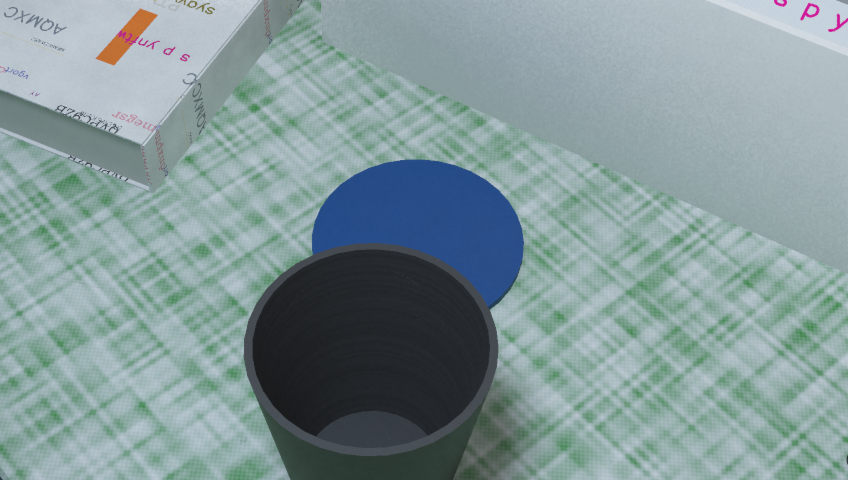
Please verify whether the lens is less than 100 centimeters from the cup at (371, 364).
yes
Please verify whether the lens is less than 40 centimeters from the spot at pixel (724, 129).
no
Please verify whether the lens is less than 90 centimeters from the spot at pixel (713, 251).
yes
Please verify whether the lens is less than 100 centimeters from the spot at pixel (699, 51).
yes
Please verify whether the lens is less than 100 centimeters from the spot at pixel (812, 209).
yes
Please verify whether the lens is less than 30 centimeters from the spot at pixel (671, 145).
no
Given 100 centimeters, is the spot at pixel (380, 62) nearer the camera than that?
yes
